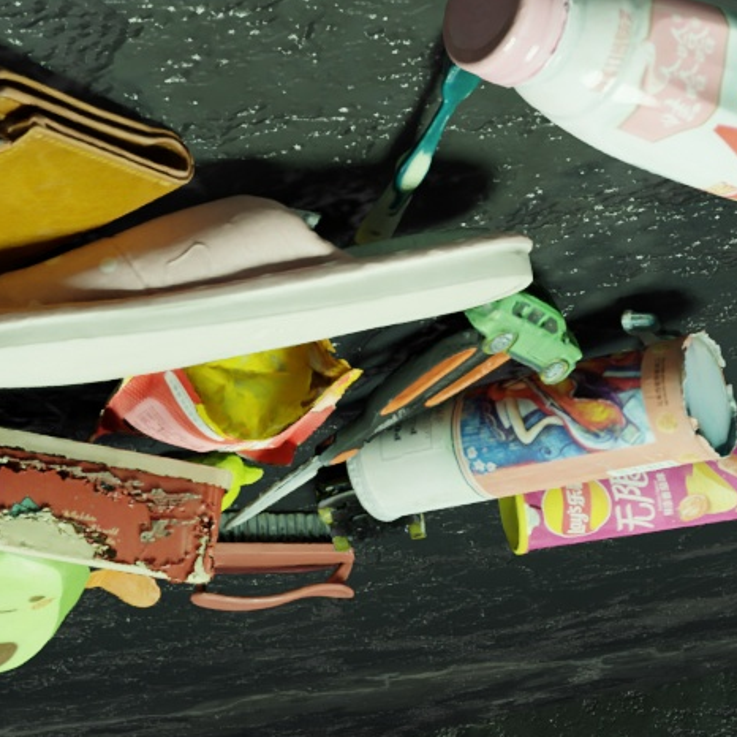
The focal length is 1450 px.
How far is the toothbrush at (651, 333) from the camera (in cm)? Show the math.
Edges: (620, 315), (735, 399)
Actual size parallel to the image plane ~ 8.5 cm
Size in the image = sqrt((735 - 620)**2 + (399 - 315)**2) = 142 px
Depth = focal length * actual size / size in the image = 1450 * 8.5 / 142 = 86.8 cm
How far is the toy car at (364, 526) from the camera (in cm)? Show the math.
Edges: (317, 514), (424, 514)
Actual size parallel to the image plane ~ 7.7 cm
Size in the image = 424 - 317 = 107 px
Depth = focal length * actual size / size in the image = 1450 * 7.7 / 107 = 104.3 cm
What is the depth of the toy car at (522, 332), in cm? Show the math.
Edges: (469, 309), (575, 366)
Actual size parallel to the image plane ~ 6.1 cm
Size in the image = sqrt((575 - 469)**2 + (366 - 309)**2) = 120 px
Depth = focal length * actual size / size in the image = 1450 * 6.1 / 120 = 73.7 cm
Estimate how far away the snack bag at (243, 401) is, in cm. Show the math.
Edges: (93, 434), (349, 387)
Actual size parallel to the image plane ~ 13.9 cm
Size in the image = sqrt((349 - 93)**2 + (434 - 387)**2) = 260 px
Depth = focal length * actual size / size in the image = 1450 * 13.9 / 260 = 77.5 cm
